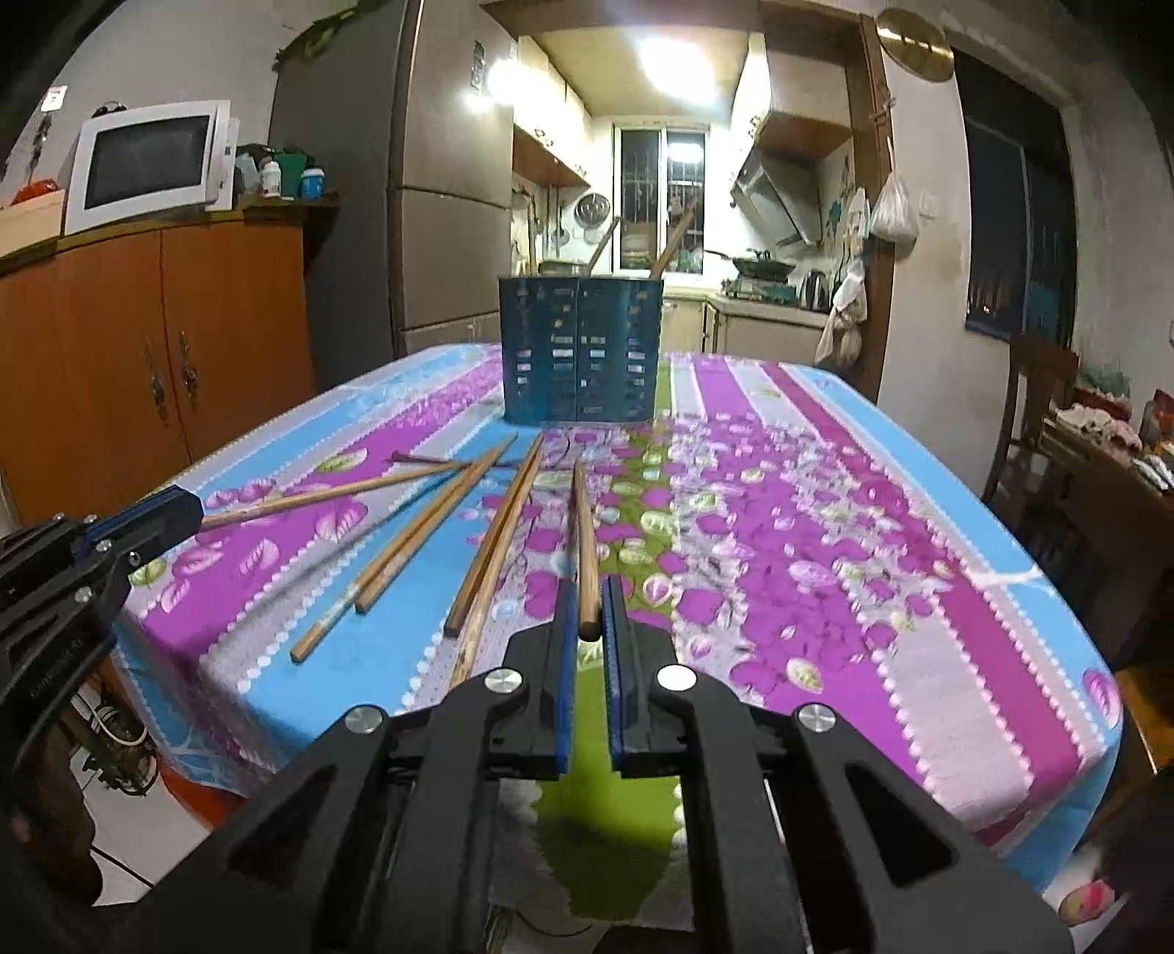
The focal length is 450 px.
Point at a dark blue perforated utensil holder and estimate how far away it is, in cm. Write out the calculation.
Location: (579, 350)
Edges: (501, 351), (659, 349)
Apparent size = sqrt((659 - 501)**2 + (351 - 349)**2) = 158 px
Physical size ~ 14.6 cm
Depth = focal length * physical size / apparent size = 450 * 14.6 / 158 = 41.6 cm
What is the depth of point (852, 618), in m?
0.19
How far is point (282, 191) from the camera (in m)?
0.68
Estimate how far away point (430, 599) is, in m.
0.21
